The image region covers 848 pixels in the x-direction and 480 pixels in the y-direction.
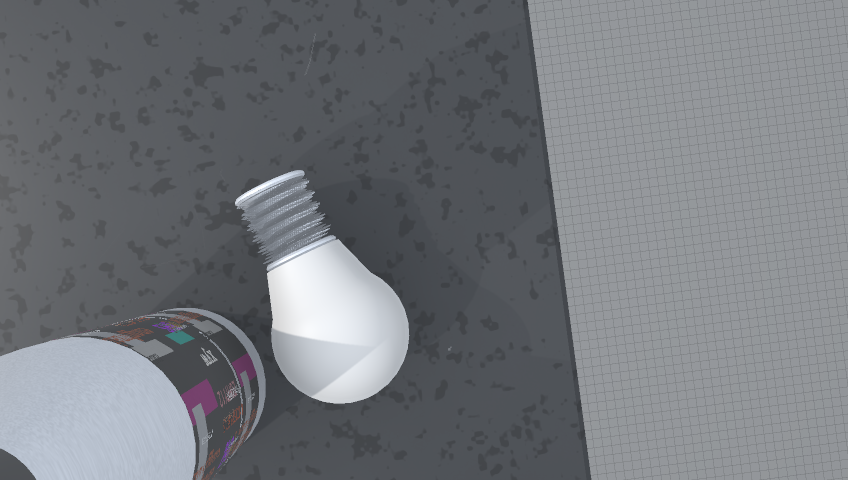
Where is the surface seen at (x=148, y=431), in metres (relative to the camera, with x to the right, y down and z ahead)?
(-0.061, 0.042, 0.219)

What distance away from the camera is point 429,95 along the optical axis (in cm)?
35.1

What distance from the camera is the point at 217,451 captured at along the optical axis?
0.890 ft

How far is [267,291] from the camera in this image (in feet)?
1.152

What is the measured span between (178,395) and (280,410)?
0.112 metres

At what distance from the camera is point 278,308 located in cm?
31.8

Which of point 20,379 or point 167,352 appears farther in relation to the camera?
point 167,352

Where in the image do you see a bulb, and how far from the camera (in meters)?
[323,299], 0.310 meters

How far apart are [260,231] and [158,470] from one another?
0.120 metres

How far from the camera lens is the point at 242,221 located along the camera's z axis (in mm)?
351

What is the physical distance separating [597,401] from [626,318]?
0.100 meters

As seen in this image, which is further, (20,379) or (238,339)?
(238,339)

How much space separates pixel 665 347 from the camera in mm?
1133

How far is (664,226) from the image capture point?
3.719 feet

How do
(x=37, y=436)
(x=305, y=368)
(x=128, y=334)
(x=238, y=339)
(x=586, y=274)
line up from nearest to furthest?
1. (x=37, y=436)
2. (x=128, y=334)
3. (x=305, y=368)
4. (x=238, y=339)
5. (x=586, y=274)

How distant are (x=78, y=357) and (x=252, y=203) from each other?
110 millimetres

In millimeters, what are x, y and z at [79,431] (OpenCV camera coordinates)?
(-70, 39, 203)

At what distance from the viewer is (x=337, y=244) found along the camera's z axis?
323 millimetres
